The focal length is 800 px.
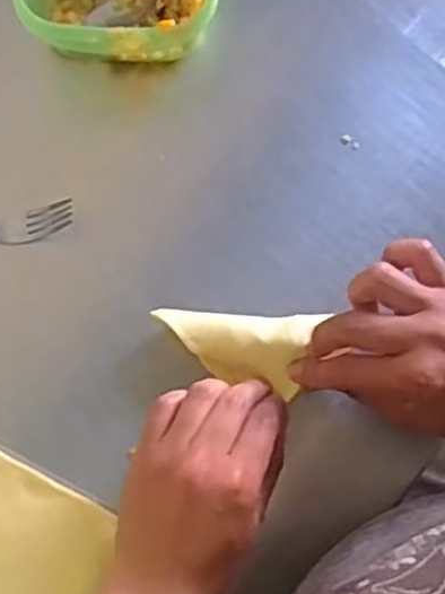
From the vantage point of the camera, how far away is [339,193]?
0.540 metres

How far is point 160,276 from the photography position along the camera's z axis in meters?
0.528

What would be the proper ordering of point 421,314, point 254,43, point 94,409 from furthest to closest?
point 254,43 → point 94,409 → point 421,314

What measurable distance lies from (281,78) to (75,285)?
0.204 m

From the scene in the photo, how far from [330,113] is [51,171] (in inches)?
7.72

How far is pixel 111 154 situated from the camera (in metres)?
0.549

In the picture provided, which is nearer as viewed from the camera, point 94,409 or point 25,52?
point 94,409

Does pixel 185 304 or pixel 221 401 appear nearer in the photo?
pixel 221 401

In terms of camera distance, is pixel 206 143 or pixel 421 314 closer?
pixel 421 314

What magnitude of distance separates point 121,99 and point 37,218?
106 millimetres

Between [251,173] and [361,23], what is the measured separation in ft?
0.450

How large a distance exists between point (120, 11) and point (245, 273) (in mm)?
202

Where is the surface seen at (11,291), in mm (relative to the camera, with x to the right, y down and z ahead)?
(-137, -4, 519)

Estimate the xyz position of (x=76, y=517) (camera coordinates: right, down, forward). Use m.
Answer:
(-0.088, 0.132, 0.487)

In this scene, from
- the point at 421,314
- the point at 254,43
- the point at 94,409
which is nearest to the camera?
the point at 421,314

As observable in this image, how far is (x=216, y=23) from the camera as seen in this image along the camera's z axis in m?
0.563

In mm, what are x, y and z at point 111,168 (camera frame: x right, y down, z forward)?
(-76, -88, 545)

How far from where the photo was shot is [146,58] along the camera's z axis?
21.37 inches

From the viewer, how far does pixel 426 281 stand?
0.462 metres

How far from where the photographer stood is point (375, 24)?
56.4 cm

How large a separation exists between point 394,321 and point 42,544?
0.245 m

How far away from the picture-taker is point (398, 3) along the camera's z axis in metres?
0.570

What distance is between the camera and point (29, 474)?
0.494 meters
